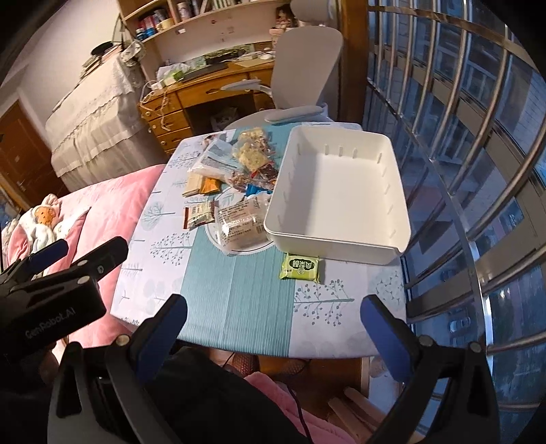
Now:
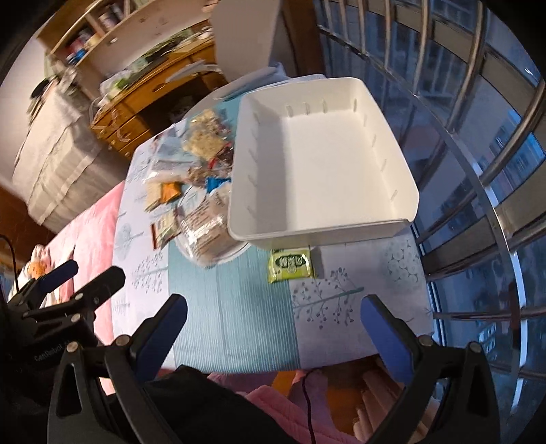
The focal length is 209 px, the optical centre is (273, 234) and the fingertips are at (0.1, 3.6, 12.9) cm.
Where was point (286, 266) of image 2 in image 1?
[297, 268]
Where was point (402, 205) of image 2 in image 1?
[397, 241]
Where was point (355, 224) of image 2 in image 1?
[357, 243]
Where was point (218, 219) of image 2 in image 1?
[252, 218]
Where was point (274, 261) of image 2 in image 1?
[289, 261]
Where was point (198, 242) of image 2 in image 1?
[230, 231]
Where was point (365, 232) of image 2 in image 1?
[364, 254]
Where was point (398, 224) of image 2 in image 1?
[390, 252]
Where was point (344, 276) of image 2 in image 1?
[340, 287]
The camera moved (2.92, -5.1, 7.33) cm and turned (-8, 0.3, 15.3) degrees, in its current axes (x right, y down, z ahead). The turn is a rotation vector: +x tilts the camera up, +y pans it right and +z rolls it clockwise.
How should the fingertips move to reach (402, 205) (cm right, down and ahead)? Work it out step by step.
In image 1: (397, 241)
Lens distortion: large, but it mostly cancels out here
Without the rotation = (397, 241) rotated by (8, -0.3, -15.3) degrees = (391, 179)
Disparity in y = 179 - 205 = -26 px
Pixels from centre = 179 - 234 = -55 px
Depth = (focal length * move down - pixels from centre * move ahead) / disparity = (209 * (-5.1) - (-55) * 7.33) / (-26) = (-1065.9 - (-403.15)) / (-26) = -662.75 / (-26) = 25.5 cm
Right of the camera: about 18.5 cm
Down from the camera: about -4.2 cm
From the fingertips = (right, down, depth) - fingertips = (18.5, -4.2, 25.5) - (0.1, 3.6, 12.9) = (18.4, -7.8, 12.6) cm
Between the fingers? no
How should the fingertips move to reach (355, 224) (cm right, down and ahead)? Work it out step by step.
In image 1: (357, 243)
Lens distortion: small
Without the rotation = (357, 243) rotated by (8, -0.3, -15.3) degrees = (352, 191)
Disparity in y = 191 - 224 = -33 px
Pixels from centre = 191 - 234 = -43 px
Depth = (focal length * move down - pixels from centre * move ahead) / disparity = (209 * (-5.1) - (-43) * 7.33) / (-33) = (-1065.9 - (-315.19)) / (-33) = -750.71 / (-33) = 22.7 cm
Right of the camera: about 9.4 cm
Down from the camera: about -1.2 cm
From the fingertips = (right, down, depth) - fingertips = (9.4, -1.2, 22.7) - (0.1, 3.6, 12.9) = (9.3, -4.8, 9.8) cm
Between the fingers? no
